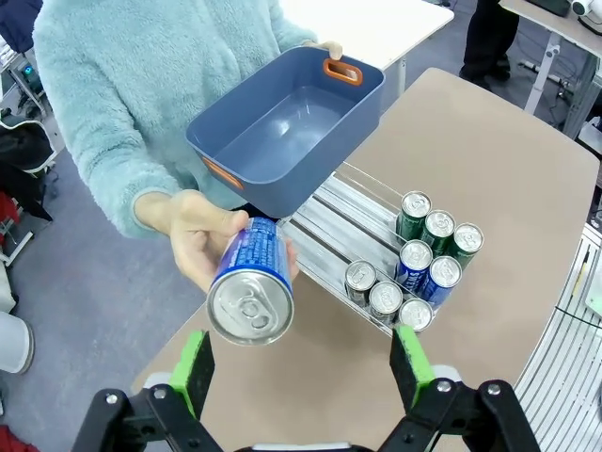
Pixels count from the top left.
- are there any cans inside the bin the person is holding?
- no, the bin is empty.
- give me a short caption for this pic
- a person holds out a can toward a robot gripper beside a rack of drinks.
- camera distance: the tub @ x=287, y=126 less than the spot at pixel x=350, y=126? (yes/no)
- No
- How far off is the spot at pixel x=194, y=326 from whoever took this picture in mm?
- 655 millimetres
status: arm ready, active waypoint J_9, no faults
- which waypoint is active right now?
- the active waypoint is J_9.
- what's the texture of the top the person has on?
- soft and fluffy
